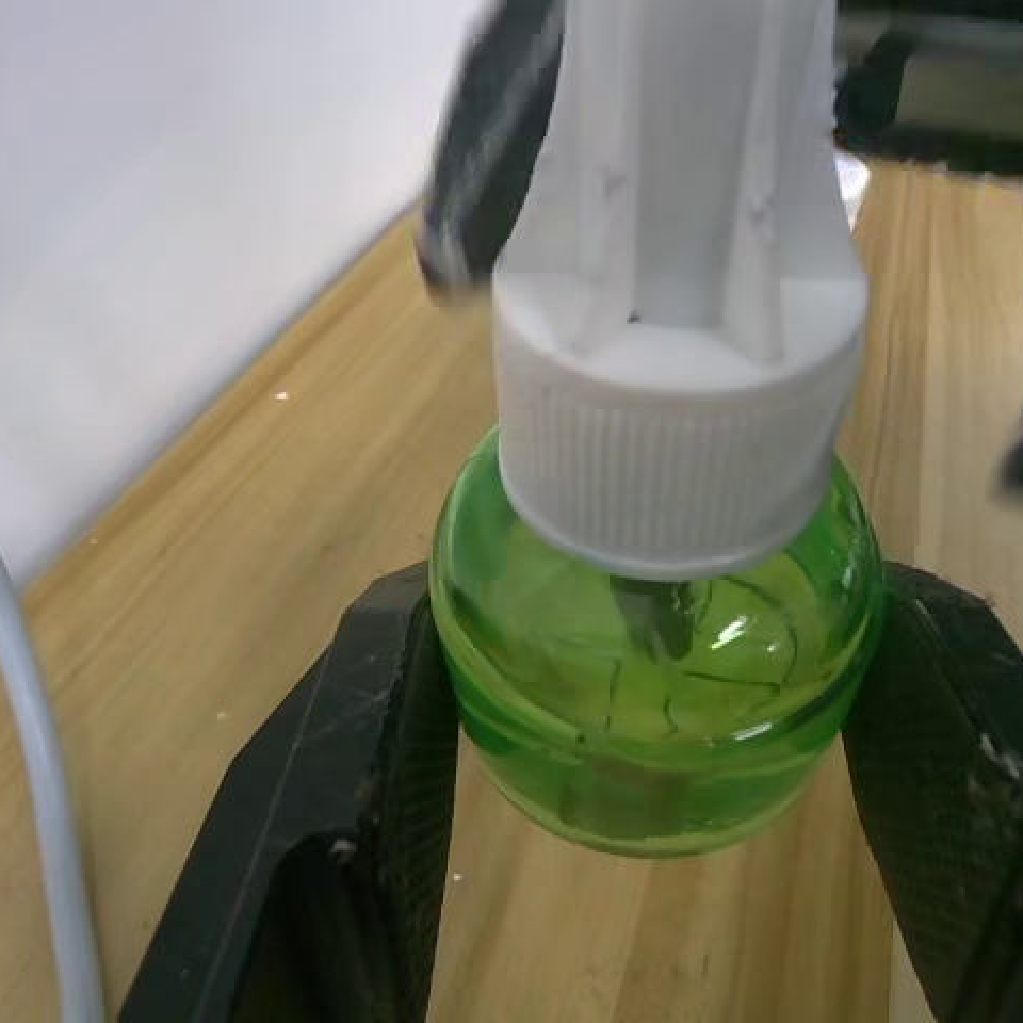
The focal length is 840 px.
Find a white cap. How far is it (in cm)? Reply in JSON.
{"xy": [683, 293], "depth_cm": 5.5}
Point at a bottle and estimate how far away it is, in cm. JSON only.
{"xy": [657, 565], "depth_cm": 6.2}
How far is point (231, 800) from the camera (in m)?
0.060
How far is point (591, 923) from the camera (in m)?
0.167
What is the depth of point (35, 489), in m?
0.210
